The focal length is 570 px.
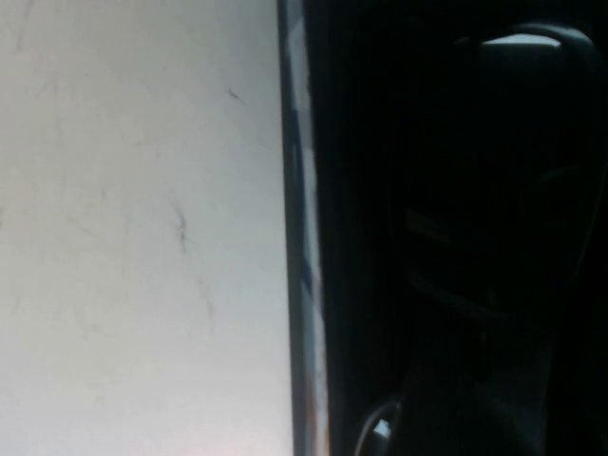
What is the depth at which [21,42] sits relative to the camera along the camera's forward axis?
0.345 ft

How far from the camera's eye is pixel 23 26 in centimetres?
10.5

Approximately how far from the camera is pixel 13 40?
0.344ft

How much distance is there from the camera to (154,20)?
107 millimetres

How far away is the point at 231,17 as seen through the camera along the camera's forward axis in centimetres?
10.8

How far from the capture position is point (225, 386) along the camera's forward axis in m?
0.12

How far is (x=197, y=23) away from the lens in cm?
10.7

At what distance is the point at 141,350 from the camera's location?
0.12 m

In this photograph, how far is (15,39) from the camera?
0.10 meters
